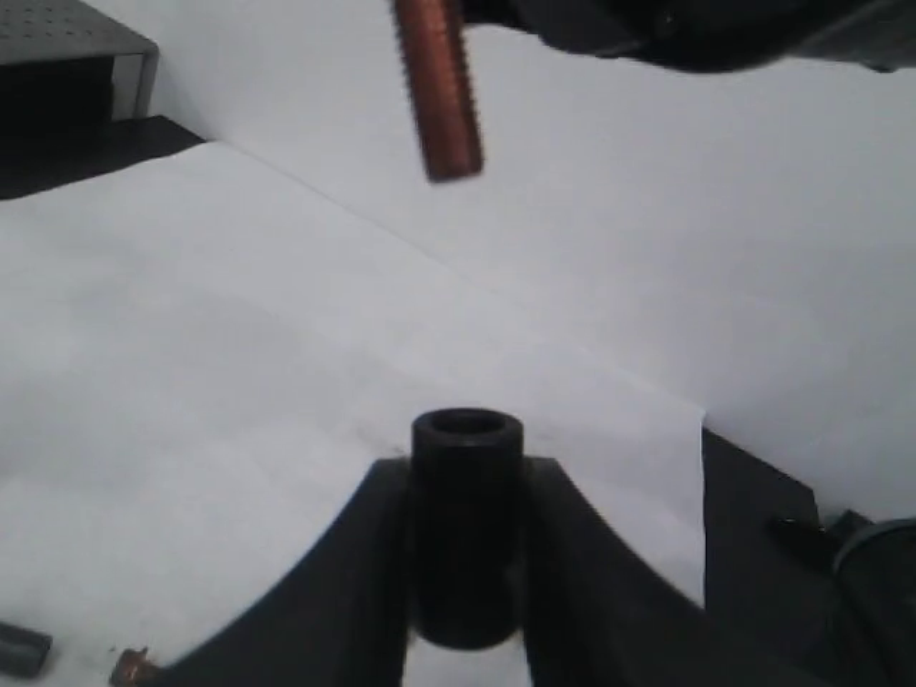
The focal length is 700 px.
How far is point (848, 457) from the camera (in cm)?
64.1
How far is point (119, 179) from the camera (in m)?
0.599
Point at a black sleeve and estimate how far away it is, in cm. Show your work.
Position in the image: (464, 523)
Endpoints: (466, 408), (466, 650)
Apparent span = 650 - 408 = 242 px
Real span ≈ 3.6 cm
Distance from the camera = focal length * real span / apparent span = 700 * 3.6 / 242 = 10.4 cm
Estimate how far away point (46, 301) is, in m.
0.456
